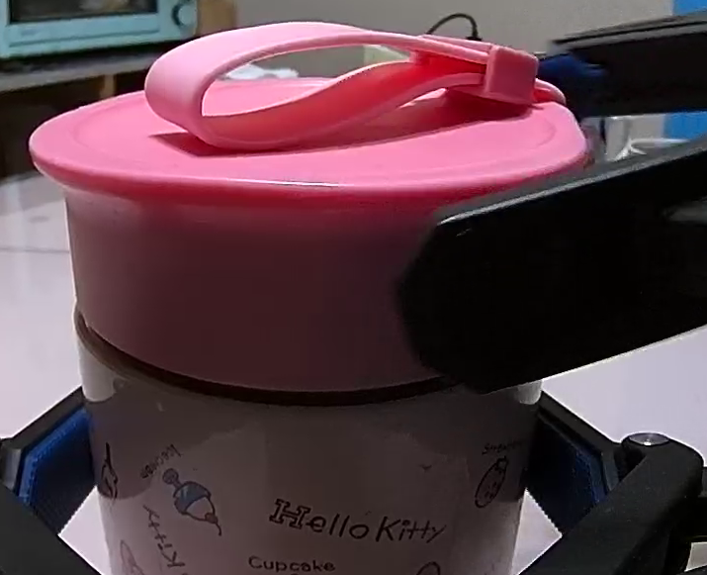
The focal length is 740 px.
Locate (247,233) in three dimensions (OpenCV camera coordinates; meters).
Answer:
(-0.011, -0.006, 0.080)

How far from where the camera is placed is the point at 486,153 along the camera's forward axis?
0.091 metres

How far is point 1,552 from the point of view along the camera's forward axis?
0.232 feet

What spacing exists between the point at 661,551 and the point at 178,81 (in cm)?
8.7

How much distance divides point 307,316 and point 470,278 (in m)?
0.019

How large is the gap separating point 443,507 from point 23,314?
0.322 metres

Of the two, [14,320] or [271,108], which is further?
[14,320]

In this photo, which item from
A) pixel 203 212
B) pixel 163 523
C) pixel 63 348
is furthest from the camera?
pixel 63 348

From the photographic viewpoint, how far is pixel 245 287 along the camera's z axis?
0.083 metres

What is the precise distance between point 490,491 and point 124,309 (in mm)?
58

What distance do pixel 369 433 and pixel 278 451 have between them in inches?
0.45

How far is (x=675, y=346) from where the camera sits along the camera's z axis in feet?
1.121

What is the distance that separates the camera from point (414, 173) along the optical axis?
83 millimetres

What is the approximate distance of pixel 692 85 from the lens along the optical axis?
14.5 centimetres

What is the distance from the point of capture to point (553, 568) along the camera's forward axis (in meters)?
0.074

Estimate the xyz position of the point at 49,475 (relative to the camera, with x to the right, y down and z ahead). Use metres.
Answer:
(-0.045, 0.029, 0.102)

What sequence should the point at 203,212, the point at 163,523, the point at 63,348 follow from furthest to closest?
1. the point at 63,348
2. the point at 163,523
3. the point at 203,212

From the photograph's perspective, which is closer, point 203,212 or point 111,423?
point 203,212

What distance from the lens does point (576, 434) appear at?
0.353ft

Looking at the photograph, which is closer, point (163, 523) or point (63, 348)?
point (163, 523)

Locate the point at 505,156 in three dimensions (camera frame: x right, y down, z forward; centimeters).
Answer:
(1.9, -1.6, 9.0)

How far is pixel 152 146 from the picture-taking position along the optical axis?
0.091 m

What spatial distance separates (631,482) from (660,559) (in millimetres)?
11
